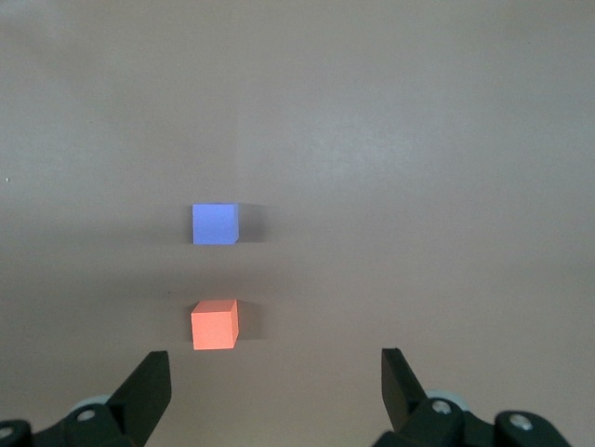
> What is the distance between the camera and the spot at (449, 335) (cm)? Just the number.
62.7
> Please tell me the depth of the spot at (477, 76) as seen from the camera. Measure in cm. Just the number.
57.2
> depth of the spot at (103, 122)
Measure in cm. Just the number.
56.8
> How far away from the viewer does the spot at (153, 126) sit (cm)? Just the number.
57.1
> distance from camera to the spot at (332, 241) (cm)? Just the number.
60.1
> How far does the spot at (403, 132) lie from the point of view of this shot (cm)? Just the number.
58.1
